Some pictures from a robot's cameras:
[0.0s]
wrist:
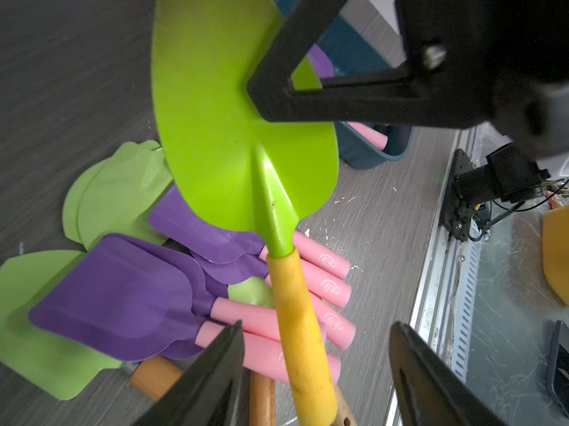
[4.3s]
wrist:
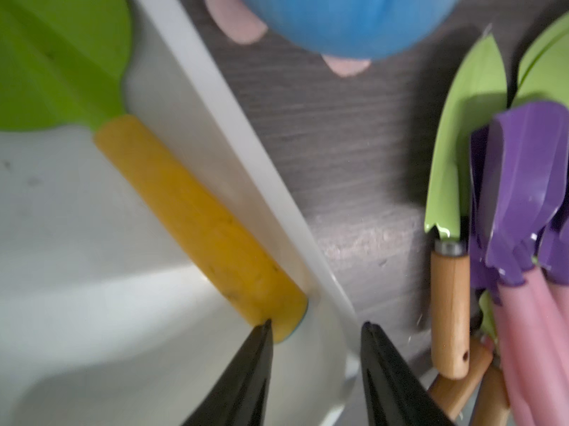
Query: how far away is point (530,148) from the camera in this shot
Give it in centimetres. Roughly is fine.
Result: 11 centimeters.
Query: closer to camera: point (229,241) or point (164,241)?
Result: Point (229,241).
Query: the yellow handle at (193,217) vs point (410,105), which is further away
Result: Point (410,105).
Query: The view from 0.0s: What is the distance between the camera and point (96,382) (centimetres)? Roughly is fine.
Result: 20 centimeters.
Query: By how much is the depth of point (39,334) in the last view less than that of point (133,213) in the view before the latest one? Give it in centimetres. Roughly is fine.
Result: 10 centimeters.
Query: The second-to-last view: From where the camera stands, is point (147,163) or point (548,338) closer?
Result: Point (147,163).
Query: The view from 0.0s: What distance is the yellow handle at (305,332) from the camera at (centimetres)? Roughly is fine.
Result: 12 centimeters.
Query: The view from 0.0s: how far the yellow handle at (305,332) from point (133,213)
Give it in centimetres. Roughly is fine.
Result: 18 centimeters.
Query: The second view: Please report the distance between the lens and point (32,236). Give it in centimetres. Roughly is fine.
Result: 11 centimeters.
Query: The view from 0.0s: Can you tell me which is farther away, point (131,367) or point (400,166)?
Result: Point (400,166).
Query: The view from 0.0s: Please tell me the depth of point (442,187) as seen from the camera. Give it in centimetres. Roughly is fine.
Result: 43 centimeters.
